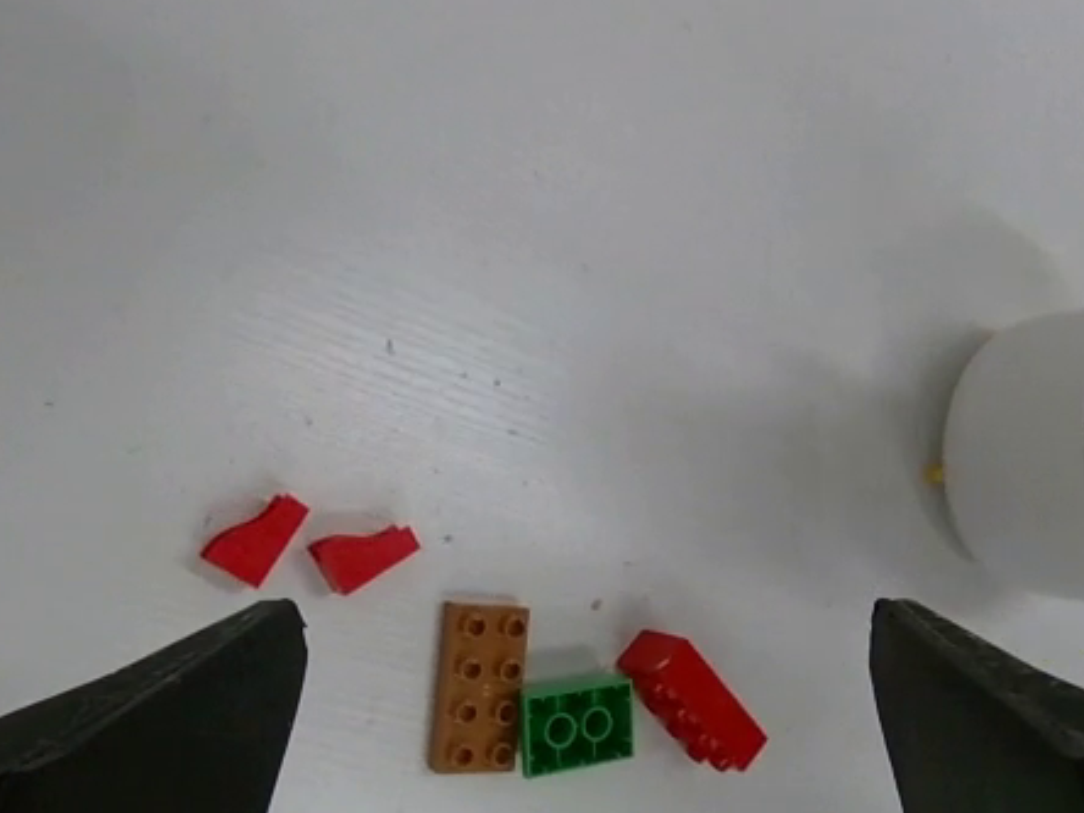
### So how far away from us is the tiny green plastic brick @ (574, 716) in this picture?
36.8cm.

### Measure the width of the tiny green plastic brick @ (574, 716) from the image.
4.4cm.

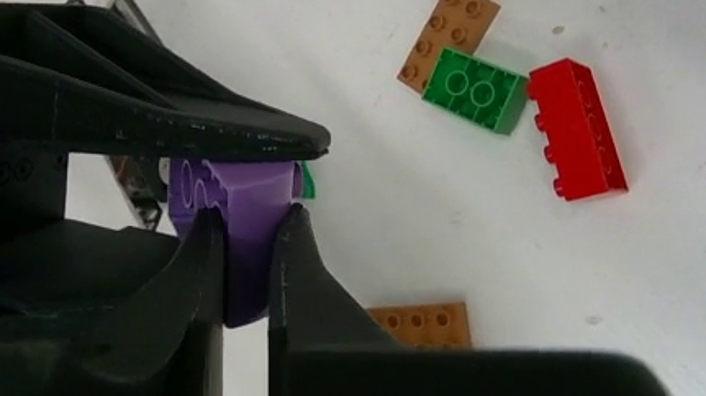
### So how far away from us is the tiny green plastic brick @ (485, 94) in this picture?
34.1cm.

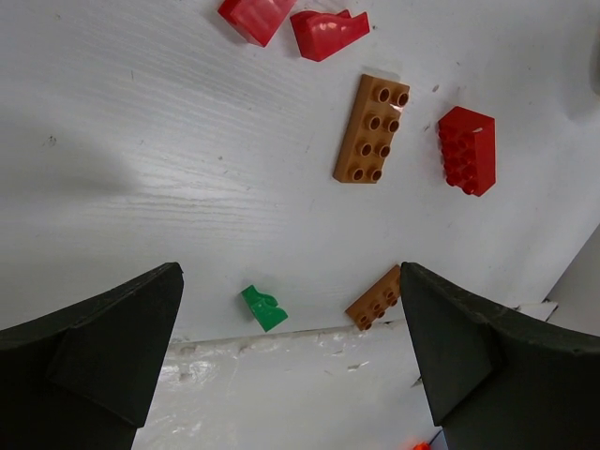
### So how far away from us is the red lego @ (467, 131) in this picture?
24.3cm.

